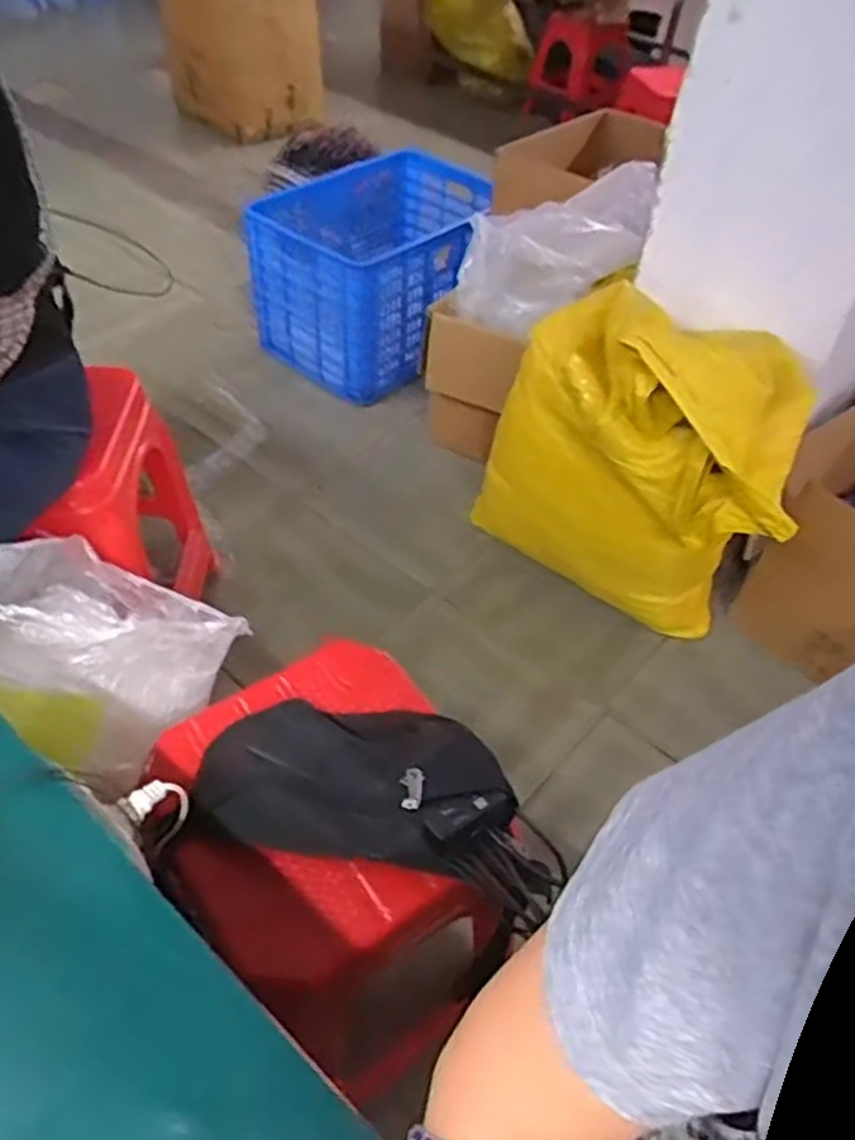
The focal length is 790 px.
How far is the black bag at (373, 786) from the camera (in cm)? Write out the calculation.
Opposite edges: (200, 762), (517, 805)
Physical size ≈ 28.4 cm
Size in the image = sqrt((517 - 200)^2 + (805 - 762)^2) = 320 px
Depth = focal length * physical size / size in the image = 790 * 28.4 / 320 = 70.1 cm
